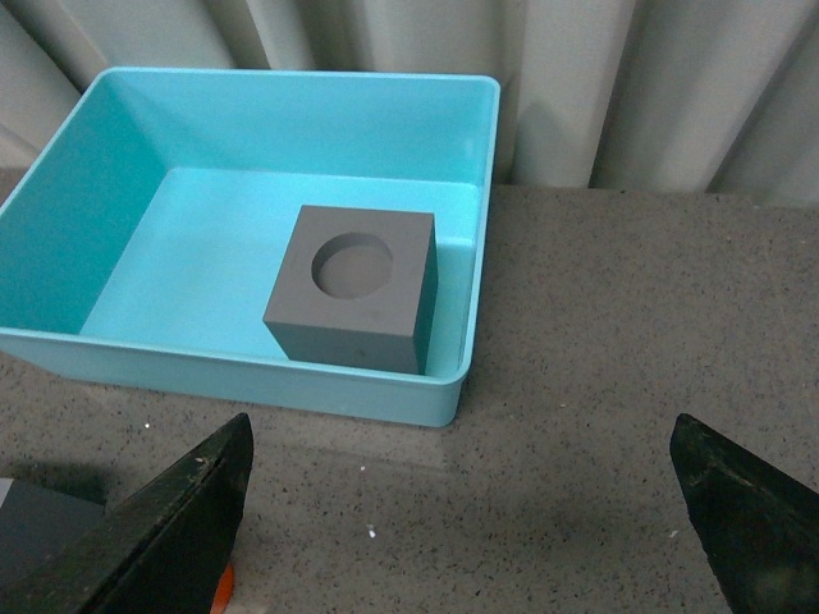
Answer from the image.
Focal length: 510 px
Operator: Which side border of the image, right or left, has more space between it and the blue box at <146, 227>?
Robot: Right
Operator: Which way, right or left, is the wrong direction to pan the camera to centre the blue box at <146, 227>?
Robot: Right
